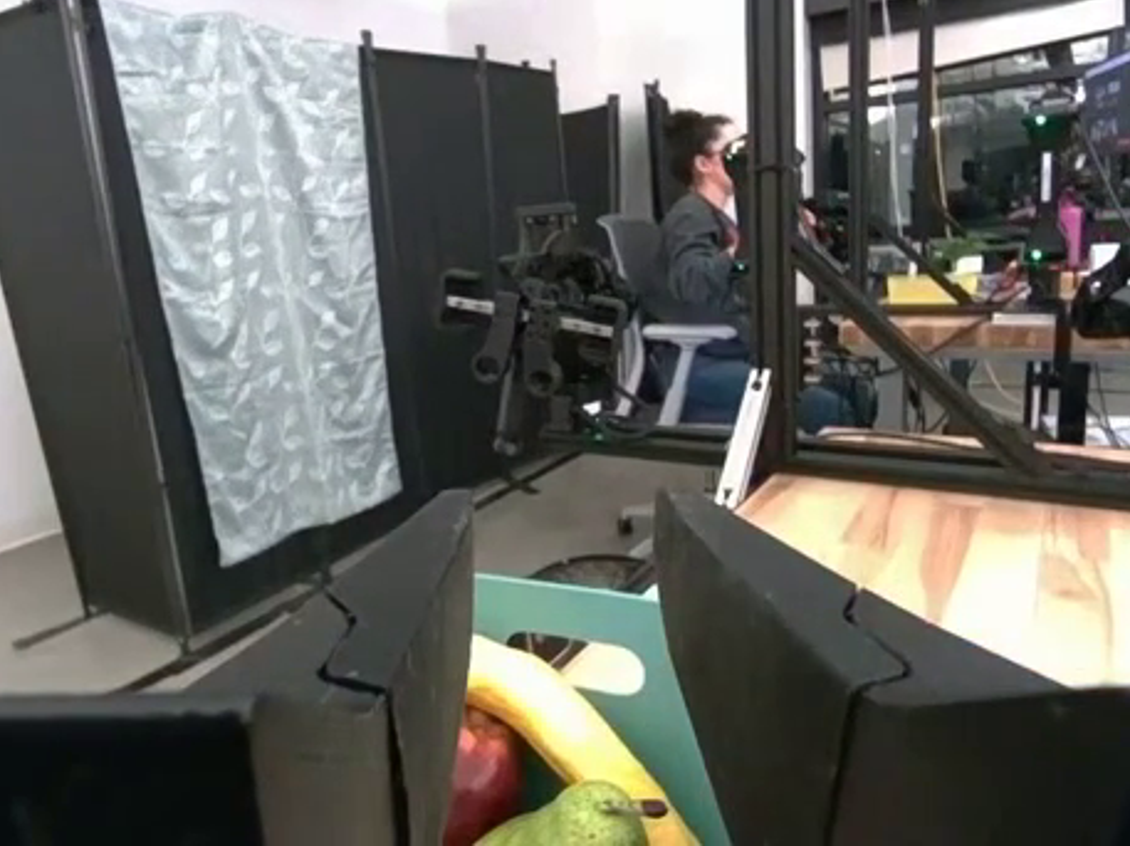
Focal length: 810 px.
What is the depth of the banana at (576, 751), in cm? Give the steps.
Actual size ≈ 2.4 cm
Opposite edges: (559, 773), (602, 718)
Apparent size = √((602 − 559)² + (773 − 718)²) = 70 px
Depth = focal length × actual size ÷ apparent size = 810 × 2.4 ÷ 70 = 27.8 cm
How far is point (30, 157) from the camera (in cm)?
189.9
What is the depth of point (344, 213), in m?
2.37
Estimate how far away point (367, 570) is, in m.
0.08
